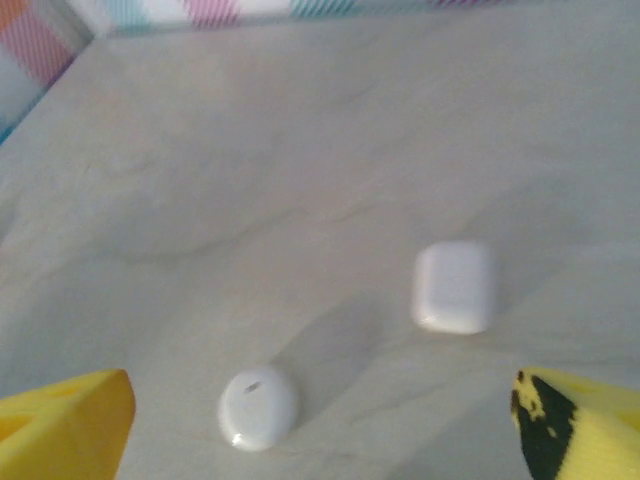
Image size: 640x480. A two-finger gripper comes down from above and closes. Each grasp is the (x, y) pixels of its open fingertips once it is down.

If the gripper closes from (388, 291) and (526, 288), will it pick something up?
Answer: Yes

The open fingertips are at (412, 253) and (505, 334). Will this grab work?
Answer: Yes

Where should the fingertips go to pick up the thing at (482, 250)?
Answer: [[402, 290], [509, 291]]

